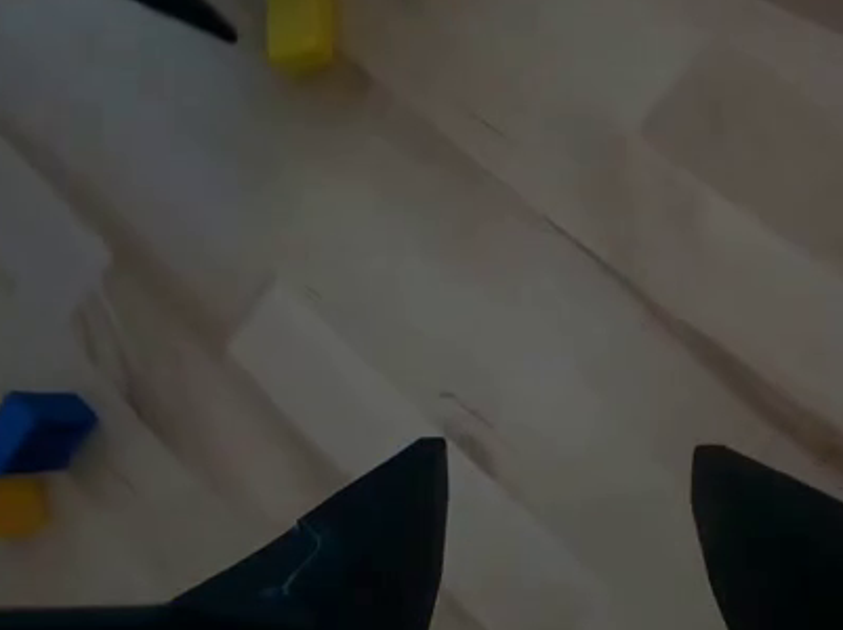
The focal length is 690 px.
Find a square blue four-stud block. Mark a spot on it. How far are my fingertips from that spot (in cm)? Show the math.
Where the fingertips would meet: pixel (580, 465), depth ≈ 10.9 cm
Square blue four-stud block: pixel (40, 421), depth ≈ 29.1 cm
Ahead = object depth - fingertip depth = 29.1 - 10.9 = 18.2 cm
Right of the fingertips ≈ -21.4 cm
Down from the fingertips ≈ 1.2 cm
Total distance = √(ahead² + right² + down²) = √(18.2² + (-21.4)² + 1.2²) = 28.1 cm
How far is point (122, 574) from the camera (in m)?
0.306
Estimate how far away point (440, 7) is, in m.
0.292
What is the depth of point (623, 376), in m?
0.258
